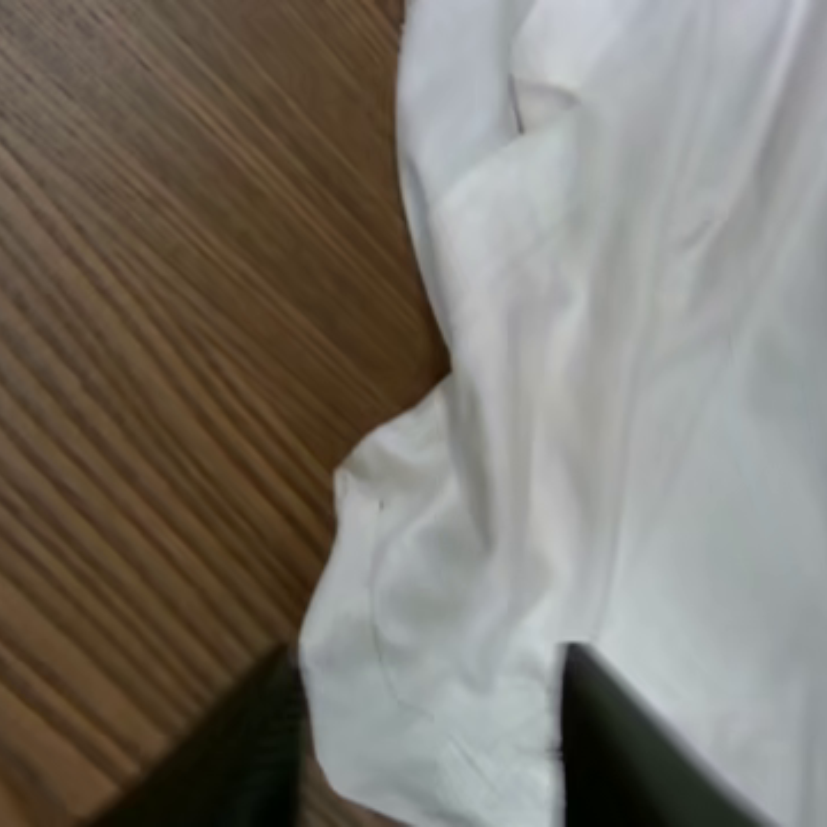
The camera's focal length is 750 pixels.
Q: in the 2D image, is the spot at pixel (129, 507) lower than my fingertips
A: no
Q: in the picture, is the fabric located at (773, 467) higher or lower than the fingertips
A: higher
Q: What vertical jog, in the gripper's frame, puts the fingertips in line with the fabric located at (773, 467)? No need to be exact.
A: down 53 mm
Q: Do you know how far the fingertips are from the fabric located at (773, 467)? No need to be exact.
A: 193 mm
